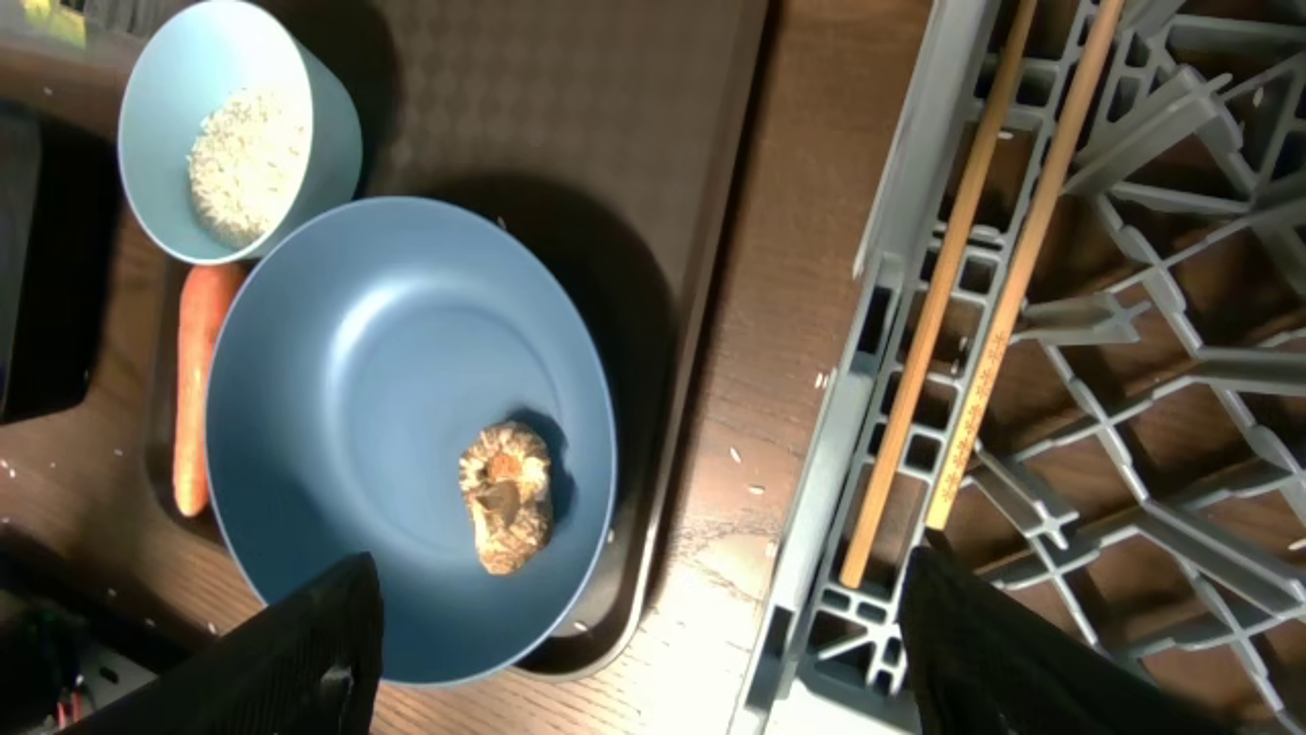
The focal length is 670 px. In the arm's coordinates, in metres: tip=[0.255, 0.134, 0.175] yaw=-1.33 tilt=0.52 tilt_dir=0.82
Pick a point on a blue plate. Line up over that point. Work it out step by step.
Blue plate: at (405, 337)
Where the gripper would land: (785, 450)
Error right in the image: about -0.179 m
Error up in the image: about 0.047 m
Image right, in the arm's axes = (cos(yaw), sin(yaw)) = (cos(-1.33), sin(-1.33)) = (0.238, -0.971)
Image up, in the arm's axes = (-sin(yaw), cos(yaw)) = (0.971, 0.238)
Move = error right * image right + error up * image up = -0.179 * (0.238, -0.971) + 0.047 * (0.971, 0.238) = (0.003, 0.185) m
New position = tip + move = (0.255, 0.134) + (0.003, 0.185) = (0.258, 0.319) m
Distance to move = sqrt(0.003^2 + 0.185^2) = 0.185 m
Lined up before the move (within 0.02 m)? 0.185 >= 0.02, so no
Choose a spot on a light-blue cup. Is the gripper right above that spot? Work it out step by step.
Light-blue cup: at (219, 52)
Where the gripper would land: (785, 450)
Error right in the image: about -0.265 m
Error up in the image: about 0.186 m
Image right, in the arm's axes = (cos(yaw), sin(yaw)) = (cos(-1.33), sin(-1.33)) = (0.238, -0.971)
Image up, in the arm's axes = (-sin(yaw), cos(yaw)) = (0.971, 0.238)
Move = error right * image right + error up * image up = -0.265 * (0.238, -0.971) + 0.186 * (0.971, 0.238) = (0.118, 0.302) m
New position = tip + move = (0.255, 0.134) + (0.118, 0.302) = (0.373, 0.436) m
Distance to move = sqrt(0.118^2 + 0.302^2) = 0.324 m
Lined up (within 0.02 m)? 0.324 >= 0.02, so no
